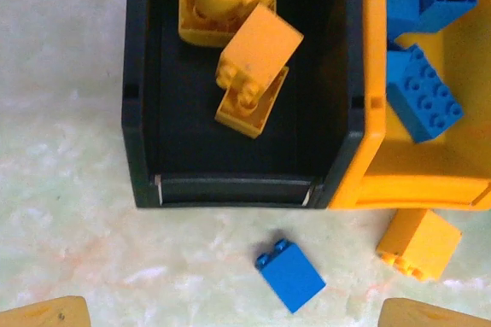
Operator: Question for the scene: gripper goes 4.7 cm ahead in its facing direction — is the orange lego near (418, 243) still beyond it?
(A) No (B) Yes
Robot: B
Operator: Question for the scene: gripper goes 30 cm ahead in its facing direction — is the orange bin near (417, 167) still beyond it?
(A) No (B) Yes
Robot: A
Operator: Question for the scene: gripper goes 6 cm ahead in its facing direction — is the blue lego near (290, 276) still beyond it?
(A) Yes (B) No
Robot: A
Operator: Question for the scene: gripper goes 20 cm ahead in its facing direction — is the black bin near (238, 191) still beyond it?
(A) Yes (B) No
Robot: B
Operator: I need to line up with the blue lego near (290, 276). How far sideways?
(A) right: 3.8 cm (B) left: 3.8 cm
Robot: A
